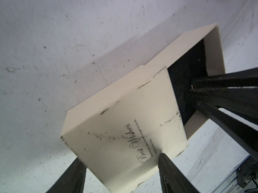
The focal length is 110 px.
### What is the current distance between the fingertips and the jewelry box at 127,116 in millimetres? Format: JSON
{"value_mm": 46}

